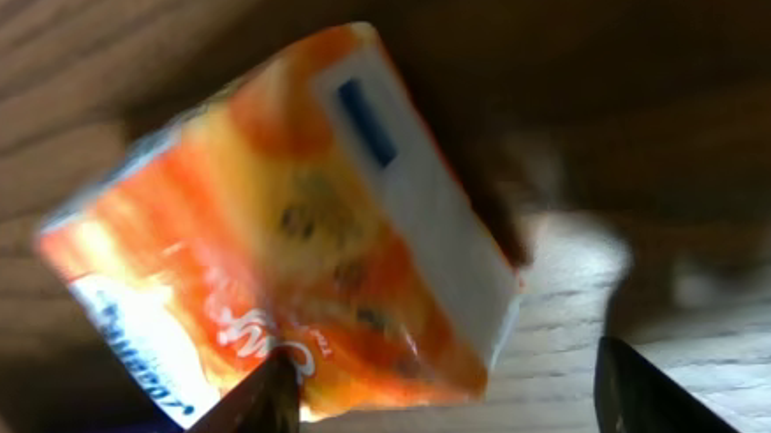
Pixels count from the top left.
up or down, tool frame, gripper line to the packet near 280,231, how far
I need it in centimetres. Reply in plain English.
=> That's 3.3 cm up, gripper frame.
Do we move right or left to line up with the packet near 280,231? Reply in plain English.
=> My answer: left.
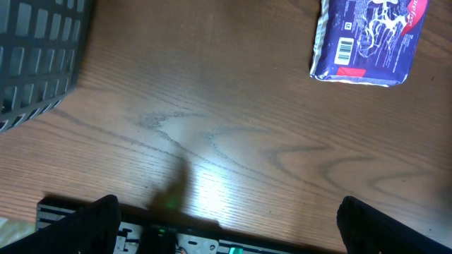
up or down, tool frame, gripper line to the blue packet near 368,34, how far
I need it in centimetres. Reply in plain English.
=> That's 5.0 cm up, gripper frame.
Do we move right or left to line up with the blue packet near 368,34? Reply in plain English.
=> My answer: right.
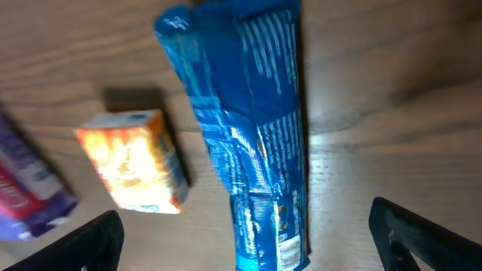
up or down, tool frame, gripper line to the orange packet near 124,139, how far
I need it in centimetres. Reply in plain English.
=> That's 0.7 cm up, gripper frame.
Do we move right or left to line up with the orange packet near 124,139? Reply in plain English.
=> My answer: left.
